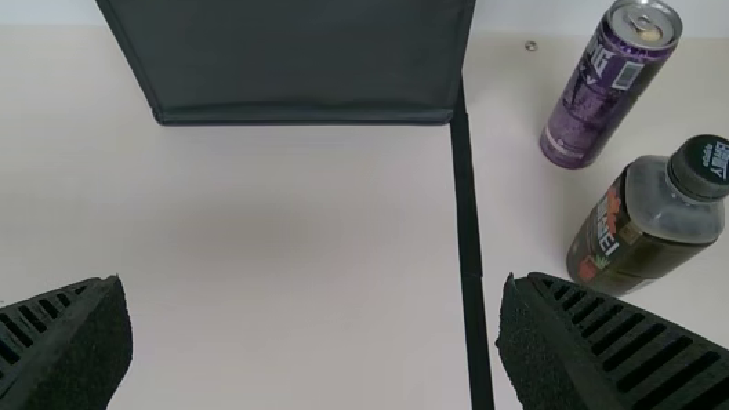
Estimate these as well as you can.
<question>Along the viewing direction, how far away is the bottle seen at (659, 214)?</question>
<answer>That's 35.1 cm.</answer>
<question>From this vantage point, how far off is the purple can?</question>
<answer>39.1 cm, roughly.</answer>
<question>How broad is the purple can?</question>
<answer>Around 5.3 cm, I'd say.</answer>
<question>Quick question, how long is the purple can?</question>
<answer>Around 15.4 cm long.</answer>
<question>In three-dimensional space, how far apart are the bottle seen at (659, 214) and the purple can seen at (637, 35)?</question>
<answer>Looks like 13.9 cm.</answer>
